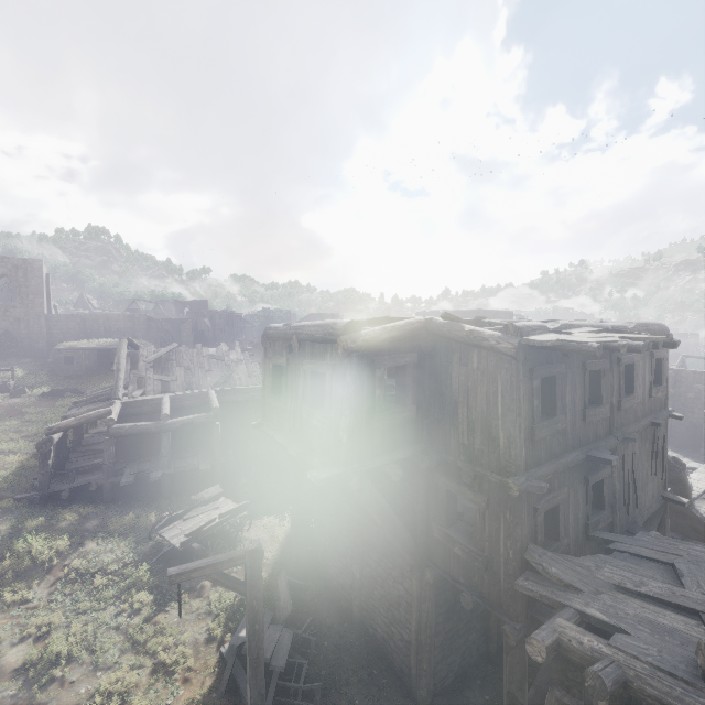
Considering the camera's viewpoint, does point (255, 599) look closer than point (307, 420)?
Yes

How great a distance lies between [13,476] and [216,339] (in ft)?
181

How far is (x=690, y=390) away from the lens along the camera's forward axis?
99.2 ft

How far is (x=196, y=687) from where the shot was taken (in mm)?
8438

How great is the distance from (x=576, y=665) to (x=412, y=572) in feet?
13.5

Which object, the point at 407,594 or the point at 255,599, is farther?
the point at 407,594

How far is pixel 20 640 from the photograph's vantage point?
30.2 ft

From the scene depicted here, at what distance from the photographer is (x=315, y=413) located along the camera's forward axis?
319 inches

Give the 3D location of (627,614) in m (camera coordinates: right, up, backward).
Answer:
(4.16, -3.96, -5.34)

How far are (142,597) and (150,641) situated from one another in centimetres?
155

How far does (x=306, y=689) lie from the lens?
8195mm

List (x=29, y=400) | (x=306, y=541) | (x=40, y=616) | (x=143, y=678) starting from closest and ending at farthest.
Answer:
(x=143, y=678), (x=40, y=616), (x=306, y=541), (x=29, y=400)

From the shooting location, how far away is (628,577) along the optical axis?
20.1ft

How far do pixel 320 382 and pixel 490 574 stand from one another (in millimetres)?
5431

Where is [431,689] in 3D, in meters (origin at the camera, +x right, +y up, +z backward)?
(1.91, -8.18, -8.57)

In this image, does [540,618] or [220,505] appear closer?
[540,618]

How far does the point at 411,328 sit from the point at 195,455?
49.1 feet

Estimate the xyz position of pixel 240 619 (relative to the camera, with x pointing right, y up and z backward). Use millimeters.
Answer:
(-3251, -7768, -10250)

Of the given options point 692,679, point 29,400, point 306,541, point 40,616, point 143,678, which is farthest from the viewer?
point 29,400

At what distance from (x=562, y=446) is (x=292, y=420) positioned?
6.37 metres

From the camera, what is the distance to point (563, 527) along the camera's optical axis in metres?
7.76

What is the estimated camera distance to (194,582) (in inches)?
460

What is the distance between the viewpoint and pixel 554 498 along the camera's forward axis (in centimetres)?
742
